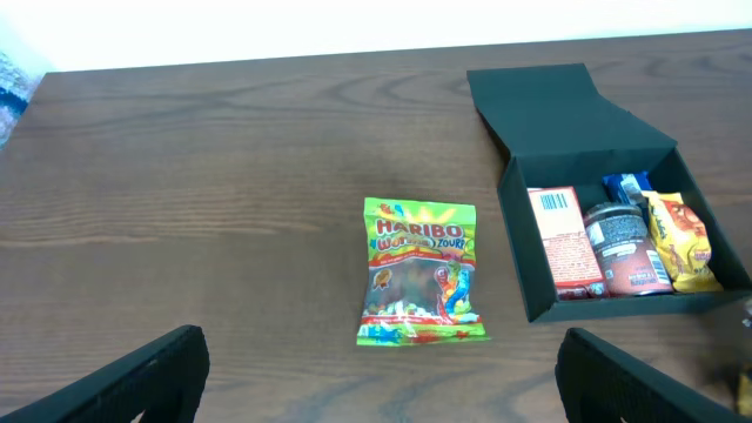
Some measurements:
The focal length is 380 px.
Is the small yellow snack pack at column 677, row 227 to the gripper's left or to its right? -> That's right.
How far away from the fingertips is the Haribo bag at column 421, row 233? -> Around 37.2 centimetres to the Haribo bag.
how far is the small yellow snack pack at column 677, row 227 in front of gripper along the direction its pointing -> 28.3 centimetres forward.
